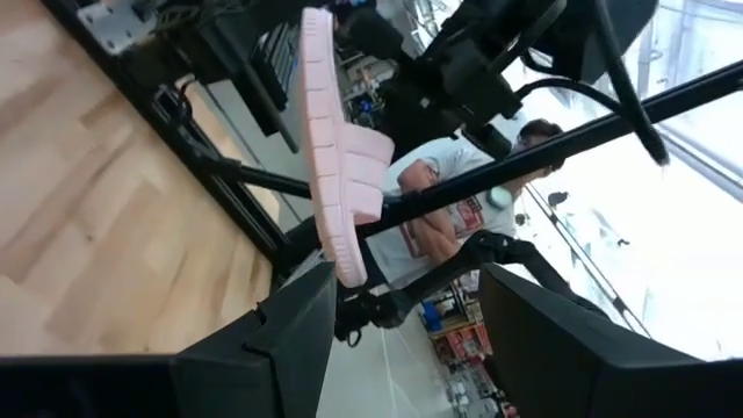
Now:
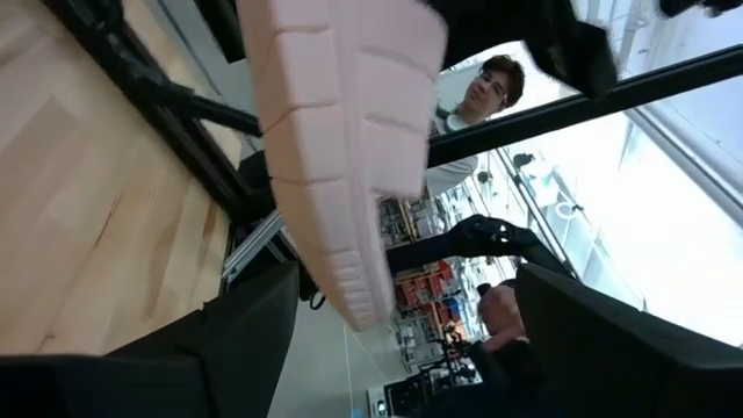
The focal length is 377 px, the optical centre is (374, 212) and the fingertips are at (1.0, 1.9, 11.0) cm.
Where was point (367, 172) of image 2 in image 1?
[349, 203]
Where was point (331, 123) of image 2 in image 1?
[333, 183]
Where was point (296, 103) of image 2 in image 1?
[319, 174]
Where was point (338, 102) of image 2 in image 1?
[337, 174]
